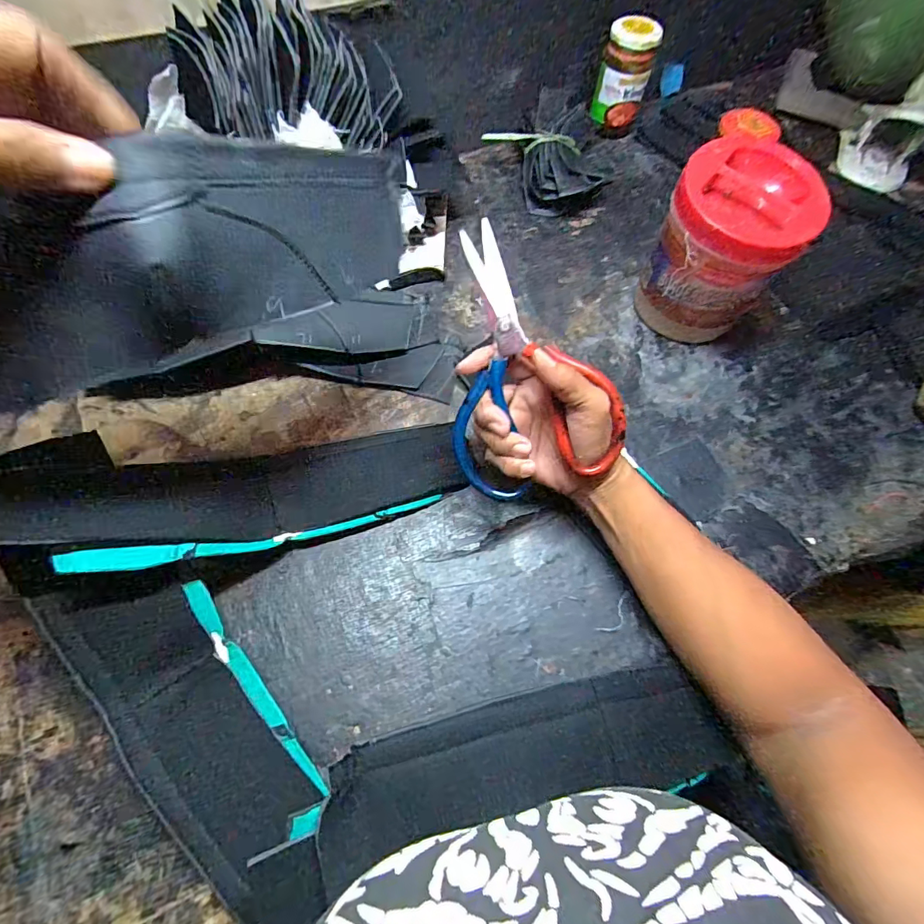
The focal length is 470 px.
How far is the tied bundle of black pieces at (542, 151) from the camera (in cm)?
57.3
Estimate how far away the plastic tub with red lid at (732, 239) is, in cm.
44.0
